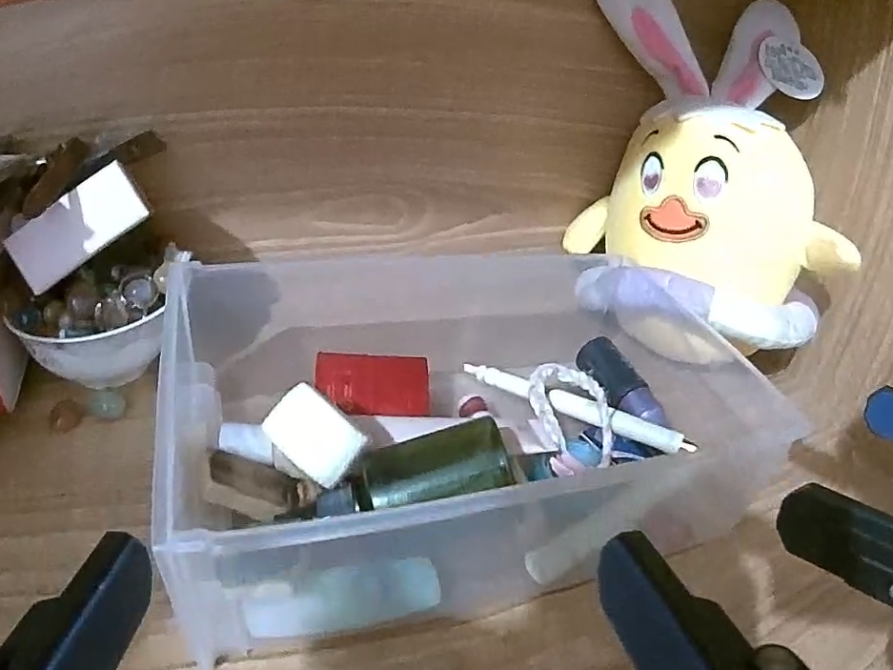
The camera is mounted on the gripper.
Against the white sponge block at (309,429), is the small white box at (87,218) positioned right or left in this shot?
left
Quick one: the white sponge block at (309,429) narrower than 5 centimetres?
yes
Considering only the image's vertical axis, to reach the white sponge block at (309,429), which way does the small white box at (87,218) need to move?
down
